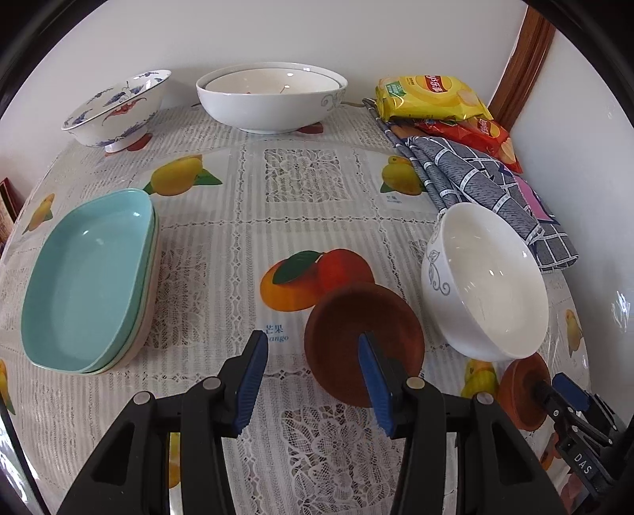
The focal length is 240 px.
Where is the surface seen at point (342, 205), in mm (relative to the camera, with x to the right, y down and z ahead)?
(27, -64, 215)

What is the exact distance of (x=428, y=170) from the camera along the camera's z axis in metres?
0.232

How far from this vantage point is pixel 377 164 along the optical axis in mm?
250

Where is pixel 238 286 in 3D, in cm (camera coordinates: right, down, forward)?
(-5.2, 0.7, 16.4)

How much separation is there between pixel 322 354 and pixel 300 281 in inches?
2.45

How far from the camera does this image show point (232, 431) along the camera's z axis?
0.063m

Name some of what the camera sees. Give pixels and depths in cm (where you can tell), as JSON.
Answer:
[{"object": "brown clay bowl", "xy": [357, 321], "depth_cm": 14.4}, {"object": "wide white bowl", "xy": [270, 99], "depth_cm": 19.1}, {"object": "blue-patterned bowl", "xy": [115, 111]}, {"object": "fruit-print tablecloth", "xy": [301, 178], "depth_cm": 22.8}]

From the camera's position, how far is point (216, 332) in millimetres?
147

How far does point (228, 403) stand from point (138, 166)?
0.286 m

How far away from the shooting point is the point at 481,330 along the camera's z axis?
0.106 m

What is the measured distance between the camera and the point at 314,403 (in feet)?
0.443

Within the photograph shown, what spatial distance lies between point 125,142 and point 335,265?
337mm

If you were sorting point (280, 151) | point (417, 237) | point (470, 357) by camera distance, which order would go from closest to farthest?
1. point (470, 357)
2. point (417, 237)
3. point (280, 151)

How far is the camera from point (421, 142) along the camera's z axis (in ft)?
0.759

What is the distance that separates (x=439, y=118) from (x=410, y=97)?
0.055m

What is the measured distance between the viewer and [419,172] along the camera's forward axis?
25.1 centimetres

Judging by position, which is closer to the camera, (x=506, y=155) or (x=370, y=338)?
(x=370, y=338)

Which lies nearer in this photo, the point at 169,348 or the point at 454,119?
the point at 169,348
